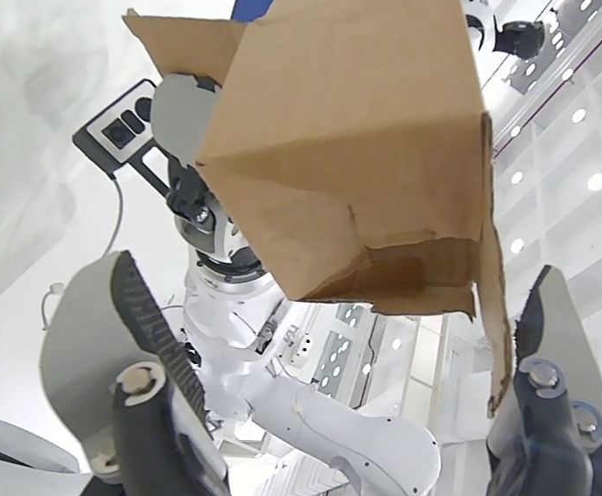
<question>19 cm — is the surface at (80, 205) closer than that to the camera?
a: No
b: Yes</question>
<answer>a: No</answer>
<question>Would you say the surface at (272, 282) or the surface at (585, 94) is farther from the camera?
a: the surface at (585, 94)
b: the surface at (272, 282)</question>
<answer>a: the surface at (585, 94)</answer>
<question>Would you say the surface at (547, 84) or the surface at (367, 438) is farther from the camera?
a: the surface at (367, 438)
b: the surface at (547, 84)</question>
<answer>b: the surface at (547, 84)</answer>
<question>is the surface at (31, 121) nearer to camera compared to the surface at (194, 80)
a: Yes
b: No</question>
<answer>b: No</answer>
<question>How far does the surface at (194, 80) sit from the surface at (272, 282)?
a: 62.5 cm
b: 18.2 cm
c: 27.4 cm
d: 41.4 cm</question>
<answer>b: 18.2 cm</answer>
